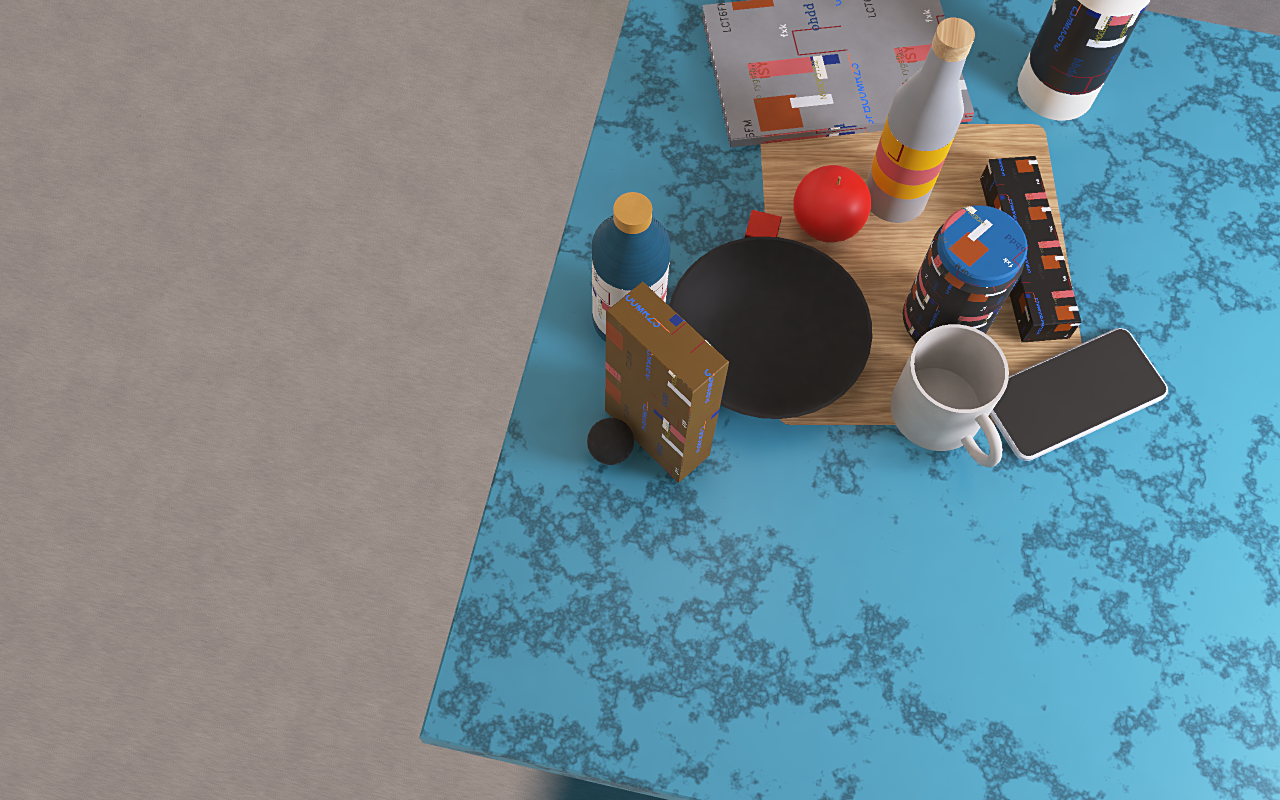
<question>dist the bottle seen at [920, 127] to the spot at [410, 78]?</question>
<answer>49.1 in</answer>
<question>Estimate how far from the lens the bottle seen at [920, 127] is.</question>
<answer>43.1 in</answer>
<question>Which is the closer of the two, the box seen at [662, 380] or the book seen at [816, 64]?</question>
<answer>the box</answer>
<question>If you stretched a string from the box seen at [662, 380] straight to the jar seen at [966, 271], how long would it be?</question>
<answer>10.6 in</answer>
